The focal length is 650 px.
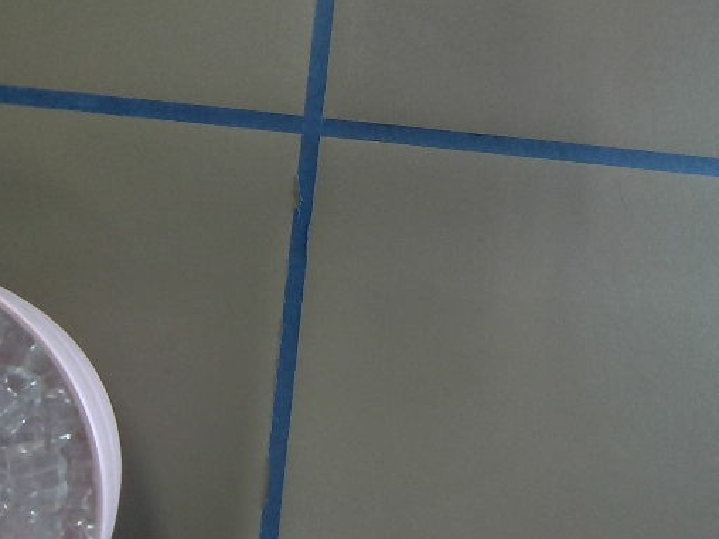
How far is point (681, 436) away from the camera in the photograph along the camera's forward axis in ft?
1.158

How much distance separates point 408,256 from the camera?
1.163 ft

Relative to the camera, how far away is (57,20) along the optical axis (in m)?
0.356

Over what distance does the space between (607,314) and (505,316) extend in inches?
2.21

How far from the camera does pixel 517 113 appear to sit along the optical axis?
35.4cm

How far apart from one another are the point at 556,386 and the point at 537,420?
0.021m

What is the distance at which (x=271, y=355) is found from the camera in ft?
1.164

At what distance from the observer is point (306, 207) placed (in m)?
0.355

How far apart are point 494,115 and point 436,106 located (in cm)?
3.2

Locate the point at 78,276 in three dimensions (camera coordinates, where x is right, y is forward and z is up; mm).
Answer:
(-149, 355, -4)

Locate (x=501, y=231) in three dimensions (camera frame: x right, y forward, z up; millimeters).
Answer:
(78, 354, 21)

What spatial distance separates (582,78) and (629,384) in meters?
0.170

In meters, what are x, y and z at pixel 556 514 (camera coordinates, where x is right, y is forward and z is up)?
(0.107, 0.353, -0.133)

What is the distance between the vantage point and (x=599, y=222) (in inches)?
13.92

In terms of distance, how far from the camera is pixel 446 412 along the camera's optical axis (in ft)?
1.162

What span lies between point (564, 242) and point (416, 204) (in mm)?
83

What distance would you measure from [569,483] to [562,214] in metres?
0.146

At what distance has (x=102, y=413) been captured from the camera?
0.280 metres
